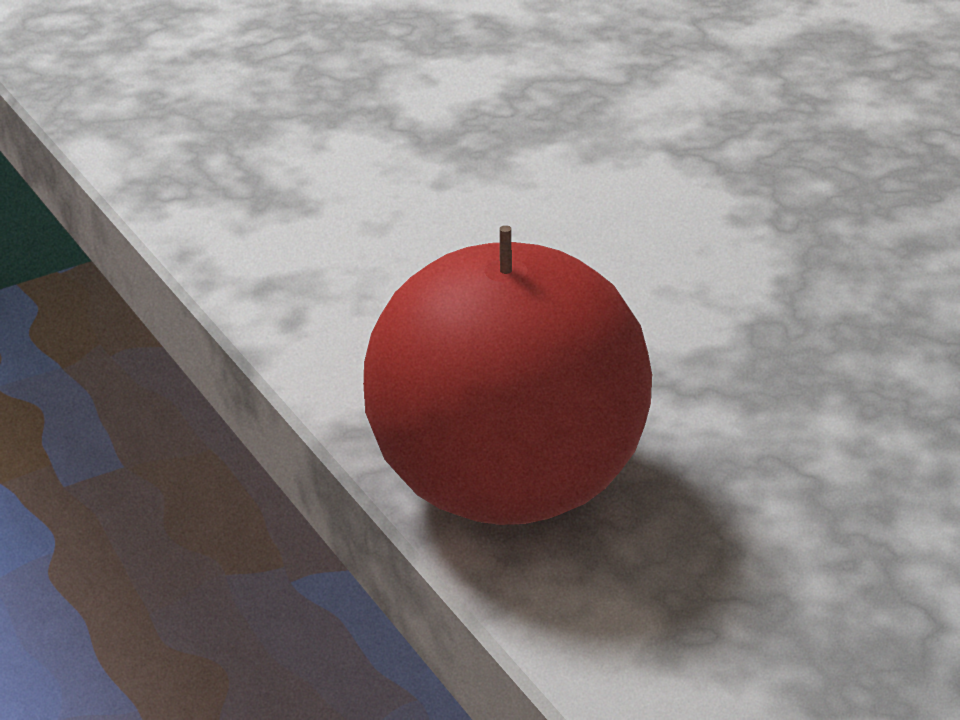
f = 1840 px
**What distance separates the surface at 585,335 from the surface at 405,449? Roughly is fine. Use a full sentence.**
The real-world distance between the surface at 585,335 and the surface at 405,449 is approximately 44 millimetres.

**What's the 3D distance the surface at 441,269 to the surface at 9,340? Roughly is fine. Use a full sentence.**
The vector from the surface at 441,269 to the surface at 9,340 has a length of 1469 millimetres.

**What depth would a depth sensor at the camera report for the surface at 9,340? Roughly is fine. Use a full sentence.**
In this image, the depth of the surface at 9,340 is roughly 1784 millimetres.

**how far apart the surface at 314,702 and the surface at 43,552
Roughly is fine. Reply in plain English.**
Straight-line distance, the surface at 314,702 to the surface at 43,552: 296 millimetres.

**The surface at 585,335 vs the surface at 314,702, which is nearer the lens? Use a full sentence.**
Of the two, the surface at 585,335 and the surface at 314,702, the one nearest the camera is the surface at 585,335.

